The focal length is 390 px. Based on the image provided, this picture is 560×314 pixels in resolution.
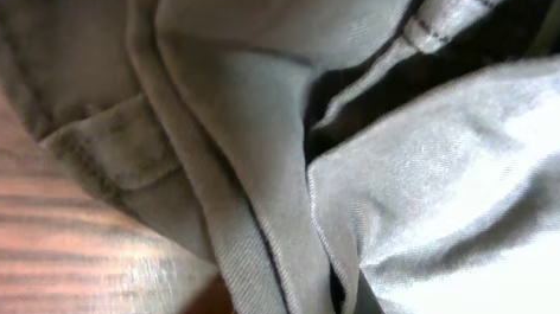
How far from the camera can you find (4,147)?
0.296 ft

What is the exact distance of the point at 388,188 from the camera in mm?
112

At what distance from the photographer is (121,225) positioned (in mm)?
101

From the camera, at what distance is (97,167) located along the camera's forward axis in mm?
95

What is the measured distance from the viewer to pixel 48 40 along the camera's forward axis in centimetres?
8.9

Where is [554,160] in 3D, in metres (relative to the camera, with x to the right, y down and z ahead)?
(0.087, 0.001, 0.115)

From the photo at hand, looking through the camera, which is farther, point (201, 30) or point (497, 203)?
point (497, 203)

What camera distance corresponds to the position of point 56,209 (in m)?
0.097

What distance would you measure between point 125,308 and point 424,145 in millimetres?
95

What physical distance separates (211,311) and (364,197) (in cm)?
5.5

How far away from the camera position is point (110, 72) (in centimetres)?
9.3

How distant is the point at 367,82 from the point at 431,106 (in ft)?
0.065

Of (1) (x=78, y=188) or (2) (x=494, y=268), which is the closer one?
(1) (x=78, y=188)

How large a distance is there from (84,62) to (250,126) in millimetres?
41

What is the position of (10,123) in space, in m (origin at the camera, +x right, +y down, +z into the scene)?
(-0.059, -0.007, 0.089)

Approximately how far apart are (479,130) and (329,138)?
0.046 meters

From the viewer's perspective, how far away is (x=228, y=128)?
0.093 m

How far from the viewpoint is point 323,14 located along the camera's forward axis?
0.093 metres

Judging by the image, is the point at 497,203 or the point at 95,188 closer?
the point at 95,188

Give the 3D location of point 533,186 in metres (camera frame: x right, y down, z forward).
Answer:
(0.081, 0.010, 0.117)
